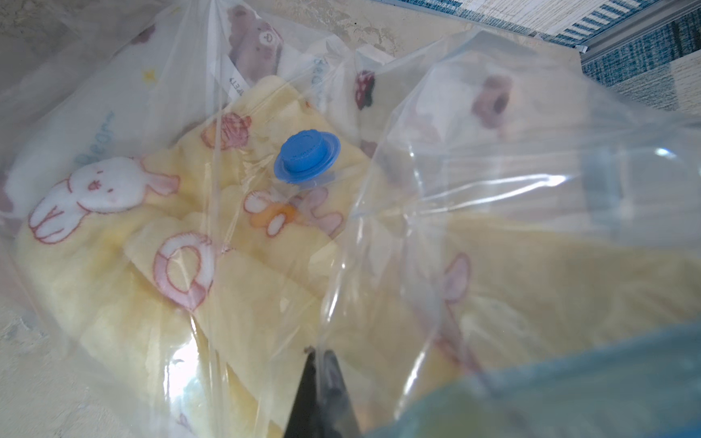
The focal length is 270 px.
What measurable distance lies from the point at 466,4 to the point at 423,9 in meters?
0.079

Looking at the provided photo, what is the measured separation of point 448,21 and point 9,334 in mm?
646

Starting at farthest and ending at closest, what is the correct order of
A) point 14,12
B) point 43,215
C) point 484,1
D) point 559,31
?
1. point 559,31
2. point 484,1
3. point 14,12
4. point 43,215

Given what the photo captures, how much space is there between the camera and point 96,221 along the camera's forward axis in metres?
0.172

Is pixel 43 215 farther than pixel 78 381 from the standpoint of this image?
No

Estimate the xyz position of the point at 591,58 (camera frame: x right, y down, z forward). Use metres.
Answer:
(0.527, -0.332, 0.631)

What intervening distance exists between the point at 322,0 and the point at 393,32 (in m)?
0.113

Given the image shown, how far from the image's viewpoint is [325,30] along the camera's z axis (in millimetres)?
352

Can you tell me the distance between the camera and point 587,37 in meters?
0.601

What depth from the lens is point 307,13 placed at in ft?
1.125

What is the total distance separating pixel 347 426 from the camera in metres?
0.065

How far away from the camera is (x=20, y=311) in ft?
0.664

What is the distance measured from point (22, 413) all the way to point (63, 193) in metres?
0.180

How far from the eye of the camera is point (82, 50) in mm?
232

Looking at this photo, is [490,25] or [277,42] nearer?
[277,42]

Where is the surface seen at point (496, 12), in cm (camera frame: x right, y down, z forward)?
(25.2, -33.9, 48.6)

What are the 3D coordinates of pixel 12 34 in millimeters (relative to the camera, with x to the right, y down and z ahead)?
(-301, -154, 212)

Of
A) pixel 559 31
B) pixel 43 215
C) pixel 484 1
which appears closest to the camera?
pixel 43 215

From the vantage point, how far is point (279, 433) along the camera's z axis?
180 millimetres

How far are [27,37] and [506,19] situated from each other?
2.195 feet

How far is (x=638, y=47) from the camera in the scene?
0.577 m

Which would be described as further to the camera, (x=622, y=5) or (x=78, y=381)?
(x=622, y=5)

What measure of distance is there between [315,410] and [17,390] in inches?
11.95
